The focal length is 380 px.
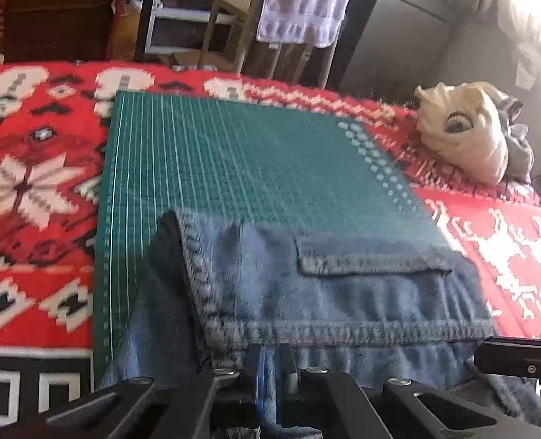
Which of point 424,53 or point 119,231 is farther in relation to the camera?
point 424,53

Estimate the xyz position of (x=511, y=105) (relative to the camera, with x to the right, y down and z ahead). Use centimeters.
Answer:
(36.1, -18.5, 47.9)

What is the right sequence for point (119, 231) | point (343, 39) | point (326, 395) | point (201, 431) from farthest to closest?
point (343, 39) > point (119, 231) > point (326, 395) > point (201, 431)

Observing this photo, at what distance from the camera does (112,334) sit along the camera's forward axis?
184 millimetres

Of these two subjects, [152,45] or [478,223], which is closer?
[478,223]

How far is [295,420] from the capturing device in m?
0.094

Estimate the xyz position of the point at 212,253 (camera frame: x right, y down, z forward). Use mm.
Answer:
(-31, 18, 203)

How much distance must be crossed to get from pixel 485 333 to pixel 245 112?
12.58 inches

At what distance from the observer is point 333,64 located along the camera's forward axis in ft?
5.791

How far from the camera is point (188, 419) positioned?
0.070m

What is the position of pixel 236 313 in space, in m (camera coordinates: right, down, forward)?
(-0.016, 0.045, 0.179)

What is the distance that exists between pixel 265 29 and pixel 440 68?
4.053 feet

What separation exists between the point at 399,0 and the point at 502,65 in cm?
56.1

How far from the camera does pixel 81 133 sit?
307 millimetres

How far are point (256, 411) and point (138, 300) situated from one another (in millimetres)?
119

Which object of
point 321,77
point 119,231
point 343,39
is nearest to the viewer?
point 119,231

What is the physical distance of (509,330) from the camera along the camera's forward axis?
28.0 centimetres

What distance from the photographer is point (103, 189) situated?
26.1 cm

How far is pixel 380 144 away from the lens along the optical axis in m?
0.459

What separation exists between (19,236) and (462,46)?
2047 millimetres

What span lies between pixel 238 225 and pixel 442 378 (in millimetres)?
153

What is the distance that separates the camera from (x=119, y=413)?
70 millimetres

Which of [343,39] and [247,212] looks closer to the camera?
[247,212]
